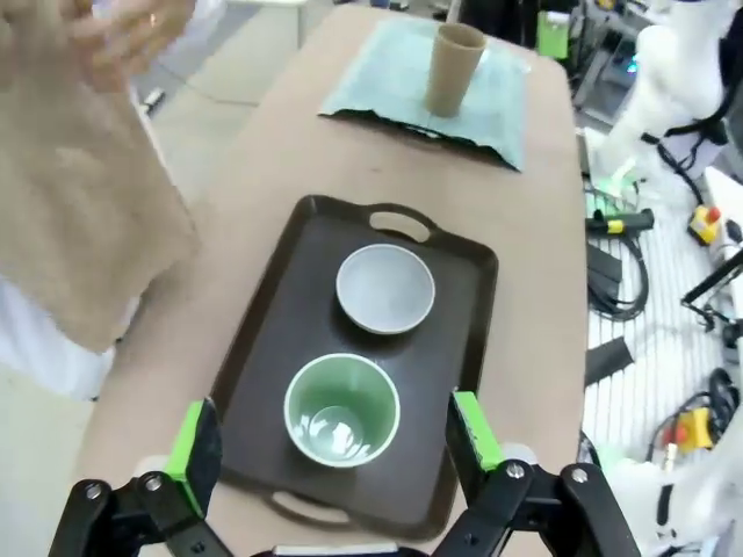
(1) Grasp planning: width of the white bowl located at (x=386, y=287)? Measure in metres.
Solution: I'd say 0.115 metres.
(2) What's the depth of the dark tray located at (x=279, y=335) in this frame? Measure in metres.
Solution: I'd say 0.500 metres.
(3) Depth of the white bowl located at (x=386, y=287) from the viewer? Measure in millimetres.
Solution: The depth is 525 millimetres.
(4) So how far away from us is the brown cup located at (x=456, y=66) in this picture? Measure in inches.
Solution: I'd say 23.5 inches.
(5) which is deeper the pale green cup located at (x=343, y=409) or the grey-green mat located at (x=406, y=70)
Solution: The grey-green mat, by depth.
